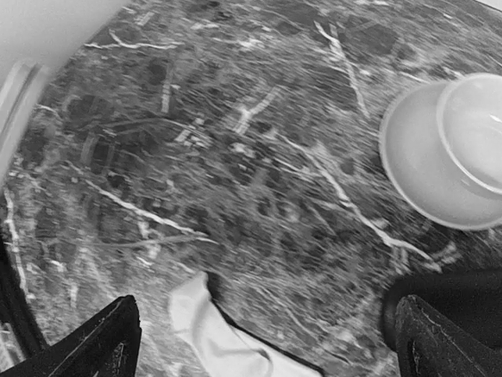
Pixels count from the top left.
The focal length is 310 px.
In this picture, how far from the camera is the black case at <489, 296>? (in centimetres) Depth: 16.1 cm.
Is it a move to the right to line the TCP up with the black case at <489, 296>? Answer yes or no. Yes
